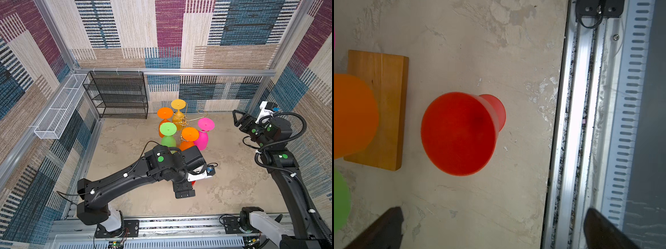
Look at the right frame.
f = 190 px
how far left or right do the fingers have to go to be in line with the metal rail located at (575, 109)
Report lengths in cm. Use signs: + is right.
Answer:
15
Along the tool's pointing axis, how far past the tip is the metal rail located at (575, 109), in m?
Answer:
0.24
